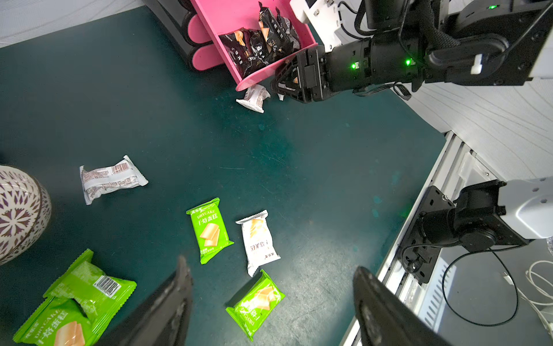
Prompt: Are the camera and the white cookie at (254, 97) separated by more than 25 cm? (Y/N)
Response: Y.

Prompt: Tell me how far it is between the white cookie at (254, 97) and the surface at (501, 33).
Response: My estimate is 31.8 cm.

Prompt: Determine the additional camera distance of the surface at (76, 110) over the surface at (334, 82).
Response: Something like 5.8 cm.

Prompt: How far into the scene is the surface at (142, 148), counting from the camera?
Response: Depth: 32.6 cm.

